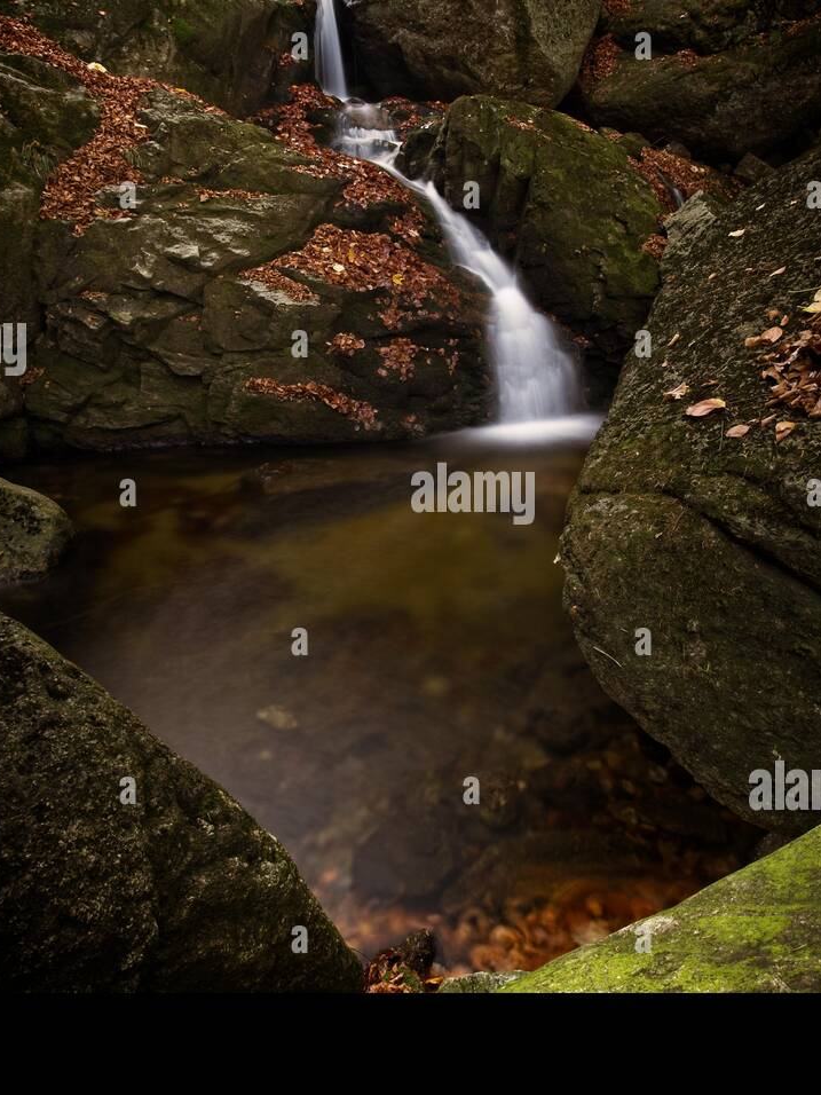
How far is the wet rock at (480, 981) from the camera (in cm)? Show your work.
Edge pixels: (438, 983), (517, 980)
Actual size: about 35.6 cm
Size in the image = sqrt((517 - 438)^2 + (983 - 980)^2) = 79 px
Focal length: about 610 px
Distance = focal length * actual size / size in the image = 610 * 35.6 / 79 = 274.9 cm
